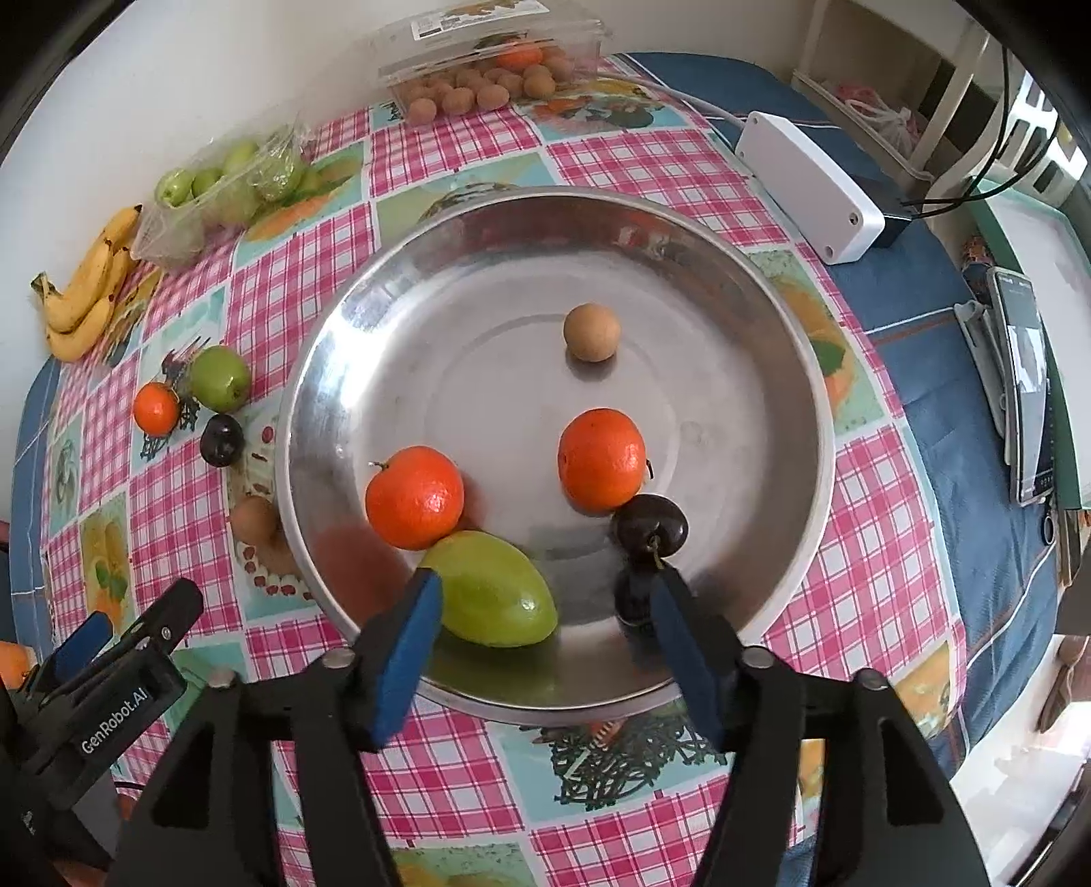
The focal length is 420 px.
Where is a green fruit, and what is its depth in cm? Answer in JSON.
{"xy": [498, 602], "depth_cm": 13.9}
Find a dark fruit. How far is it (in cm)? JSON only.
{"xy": [221, 441], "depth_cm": 17.8}
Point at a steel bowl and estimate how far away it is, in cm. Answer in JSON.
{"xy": [441, 346], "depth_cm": 19.8}
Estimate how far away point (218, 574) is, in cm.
18.2
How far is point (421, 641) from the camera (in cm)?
9.2
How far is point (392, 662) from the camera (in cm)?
7.4
